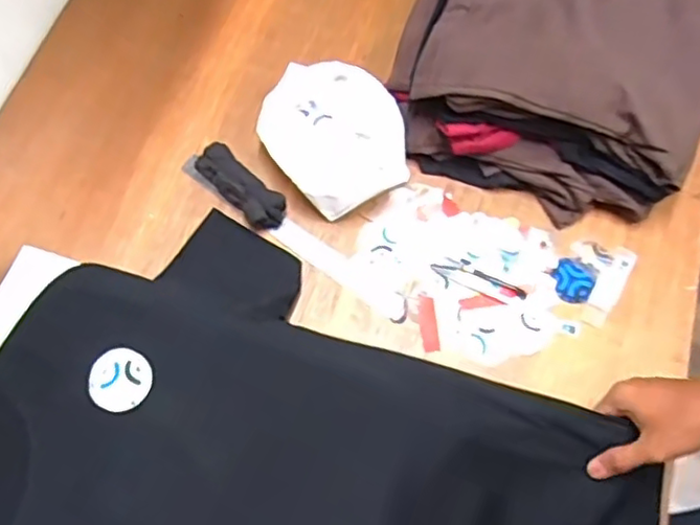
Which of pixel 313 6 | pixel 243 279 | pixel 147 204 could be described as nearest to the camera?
pixel 243 279

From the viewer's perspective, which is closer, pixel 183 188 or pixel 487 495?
pixel 487 495

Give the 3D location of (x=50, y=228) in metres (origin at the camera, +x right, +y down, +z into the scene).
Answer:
(-0.370, -0.042, 0.814)

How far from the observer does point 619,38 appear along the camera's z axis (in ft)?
2.87

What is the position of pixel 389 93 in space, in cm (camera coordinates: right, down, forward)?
(4.8, -20.6, 80.6)

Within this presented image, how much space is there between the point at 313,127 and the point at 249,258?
194mm

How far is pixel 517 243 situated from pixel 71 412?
506 mm

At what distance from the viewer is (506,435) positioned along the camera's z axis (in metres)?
0.63

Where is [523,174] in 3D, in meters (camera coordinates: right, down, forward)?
(0.204, -0.104, 0.777)

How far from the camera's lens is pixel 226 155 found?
798 millimetres

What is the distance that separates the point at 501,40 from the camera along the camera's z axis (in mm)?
753

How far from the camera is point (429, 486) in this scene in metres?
0.65

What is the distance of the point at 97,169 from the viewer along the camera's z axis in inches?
33.39

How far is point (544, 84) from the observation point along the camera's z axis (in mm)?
714

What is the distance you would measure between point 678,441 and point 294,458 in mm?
345

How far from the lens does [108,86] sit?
90.3 centimetres

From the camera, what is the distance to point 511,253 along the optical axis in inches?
30.09

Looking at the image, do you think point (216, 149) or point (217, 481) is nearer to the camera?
point (217, 481)

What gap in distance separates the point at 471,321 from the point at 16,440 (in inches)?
18.61

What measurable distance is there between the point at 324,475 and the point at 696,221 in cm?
52.4

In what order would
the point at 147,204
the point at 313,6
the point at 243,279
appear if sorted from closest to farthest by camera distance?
the point at 243,279 < the point at 147,204 < the point at 313,6

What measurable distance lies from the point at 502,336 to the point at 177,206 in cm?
41.9

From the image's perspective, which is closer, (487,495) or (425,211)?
(487,495)
